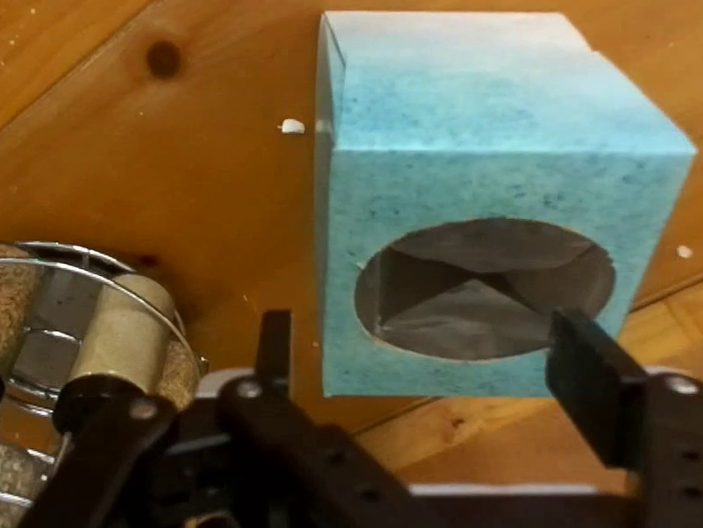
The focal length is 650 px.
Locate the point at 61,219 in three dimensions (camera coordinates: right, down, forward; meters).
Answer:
(-0.161, -0.025, 0.350)

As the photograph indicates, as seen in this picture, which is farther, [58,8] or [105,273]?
[105,273]

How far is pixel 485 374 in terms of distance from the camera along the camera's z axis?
0.789 ft

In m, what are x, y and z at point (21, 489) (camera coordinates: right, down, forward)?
(-0.131, 0.089, 0.250)

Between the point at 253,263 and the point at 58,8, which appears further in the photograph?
the point at 253,263

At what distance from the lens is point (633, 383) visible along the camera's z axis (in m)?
0.131

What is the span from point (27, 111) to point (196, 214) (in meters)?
0.098

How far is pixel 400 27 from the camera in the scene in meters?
0.275

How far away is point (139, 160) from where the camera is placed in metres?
0.329

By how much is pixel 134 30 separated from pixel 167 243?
0.396ft

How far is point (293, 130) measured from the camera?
0.323m

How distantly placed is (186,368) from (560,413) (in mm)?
219

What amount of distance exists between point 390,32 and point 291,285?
168 millimetres

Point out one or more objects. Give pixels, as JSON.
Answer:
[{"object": "box", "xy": [488, 104]}]

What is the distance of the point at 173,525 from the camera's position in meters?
0.114

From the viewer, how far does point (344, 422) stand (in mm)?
463

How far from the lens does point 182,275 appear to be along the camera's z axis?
0.378m

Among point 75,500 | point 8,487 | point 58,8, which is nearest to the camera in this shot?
point 75,500
